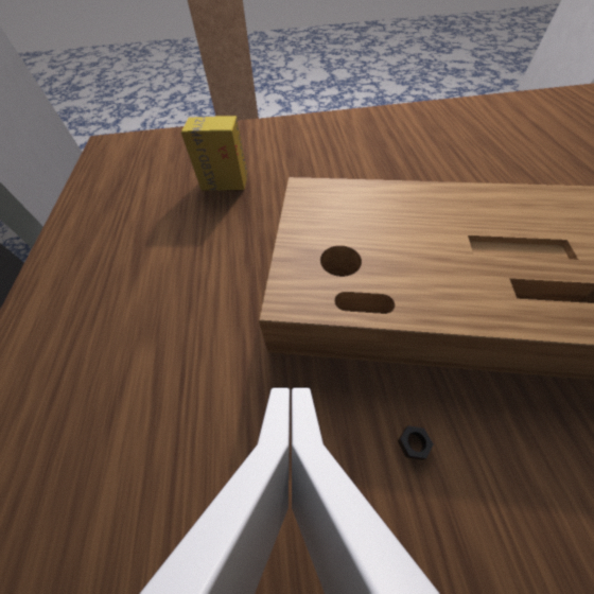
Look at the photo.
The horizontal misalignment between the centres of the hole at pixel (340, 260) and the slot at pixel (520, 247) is 4 inches.
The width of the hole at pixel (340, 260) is 1 inch.
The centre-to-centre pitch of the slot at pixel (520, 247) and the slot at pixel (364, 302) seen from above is 4 inches.
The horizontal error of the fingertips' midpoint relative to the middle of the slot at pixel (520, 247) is 6 inches.
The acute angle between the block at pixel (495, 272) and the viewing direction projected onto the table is 81°.
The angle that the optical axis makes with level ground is 55°.
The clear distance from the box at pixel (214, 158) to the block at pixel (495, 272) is 2 inches.
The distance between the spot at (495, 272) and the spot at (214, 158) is 8 inches.
